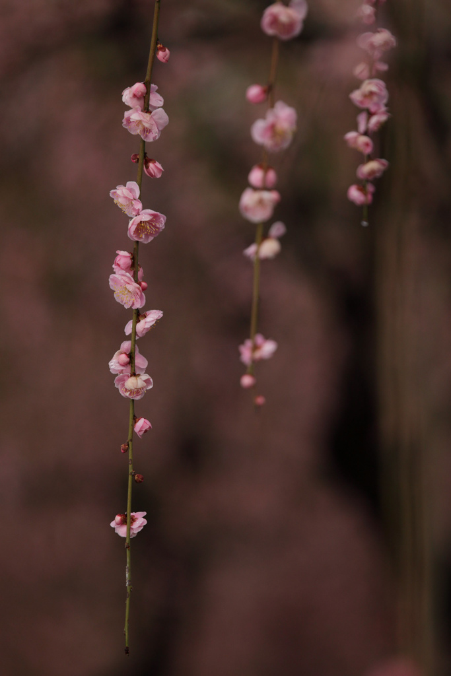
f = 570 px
Q: Work out how far the blossom facing camera located at <275, 128> is from the camera's viewpoint. Roughly is fine.
A: 286 millimetres.
Q: Before I do anything, I need to know how wide the blossom facing camera located at <275, 128> is. Roughly is fine.
A: 24 millimetres.
